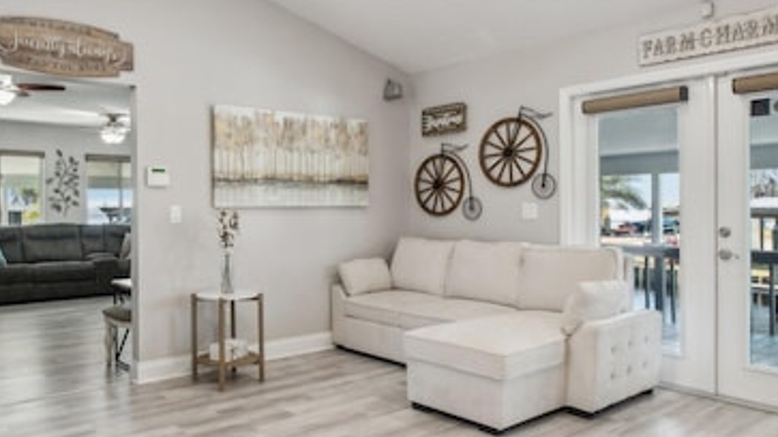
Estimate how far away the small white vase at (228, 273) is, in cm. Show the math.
Edges: (227, 248), (227, 294)
True span ≈ 34.9 cm
Apparent span = 294 − 248 = 46 px
Focal length ≈ 640 px
Distance = focal length × true span ÷ apparent span = 640 × 34.9 ÷ 46 = 485.6 cm
